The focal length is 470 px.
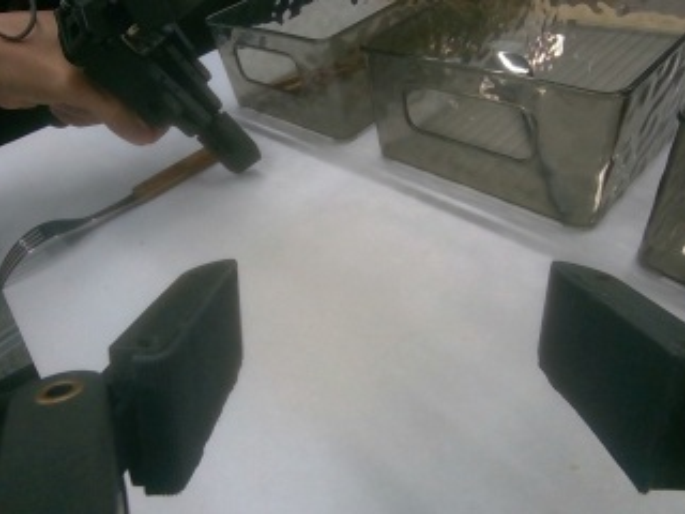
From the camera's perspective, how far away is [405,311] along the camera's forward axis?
22.8 centimetres

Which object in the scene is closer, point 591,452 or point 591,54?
point 591,452

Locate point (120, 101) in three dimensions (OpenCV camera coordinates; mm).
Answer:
(-135, -95, 285)

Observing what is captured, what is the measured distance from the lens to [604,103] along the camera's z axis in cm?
19.5

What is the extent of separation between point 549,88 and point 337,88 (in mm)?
155

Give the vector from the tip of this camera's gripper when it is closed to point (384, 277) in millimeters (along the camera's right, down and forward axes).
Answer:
(12, 4, 134)

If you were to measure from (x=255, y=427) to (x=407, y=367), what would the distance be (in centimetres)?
7.1

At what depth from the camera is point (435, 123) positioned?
0.281 meters

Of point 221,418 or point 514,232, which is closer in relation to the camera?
point 221,418

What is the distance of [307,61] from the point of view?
1.048ft

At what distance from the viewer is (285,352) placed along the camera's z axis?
0.737 ft

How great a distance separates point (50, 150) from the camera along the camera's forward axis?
17.18 inches

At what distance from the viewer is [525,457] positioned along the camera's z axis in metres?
0.170

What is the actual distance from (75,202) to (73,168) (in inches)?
2.34

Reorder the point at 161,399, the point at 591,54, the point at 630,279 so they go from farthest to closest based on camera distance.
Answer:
the point at 591,54
the point at 630,279
the point at 161,399

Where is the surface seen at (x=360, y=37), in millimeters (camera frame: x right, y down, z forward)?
(12, -146, 309)

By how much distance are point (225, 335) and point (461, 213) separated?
20.6 cm

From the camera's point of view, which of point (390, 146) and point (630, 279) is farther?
point (390, 146)

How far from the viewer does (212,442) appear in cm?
19.8

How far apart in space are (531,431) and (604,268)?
0.308ft

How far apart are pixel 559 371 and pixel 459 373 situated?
0.355 feet

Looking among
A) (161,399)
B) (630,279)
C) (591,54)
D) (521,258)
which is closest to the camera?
(161,399)

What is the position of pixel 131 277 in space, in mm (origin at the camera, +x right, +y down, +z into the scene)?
(-129, 13, 286)

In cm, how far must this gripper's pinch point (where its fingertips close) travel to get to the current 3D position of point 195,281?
4.5

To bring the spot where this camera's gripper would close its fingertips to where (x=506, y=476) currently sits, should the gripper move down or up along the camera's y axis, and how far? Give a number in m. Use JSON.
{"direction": "down", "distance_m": 0.073}

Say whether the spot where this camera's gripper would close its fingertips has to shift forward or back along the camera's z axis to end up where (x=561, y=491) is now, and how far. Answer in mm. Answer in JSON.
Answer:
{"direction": "forward", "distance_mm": 47}

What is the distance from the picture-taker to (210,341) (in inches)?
3.25
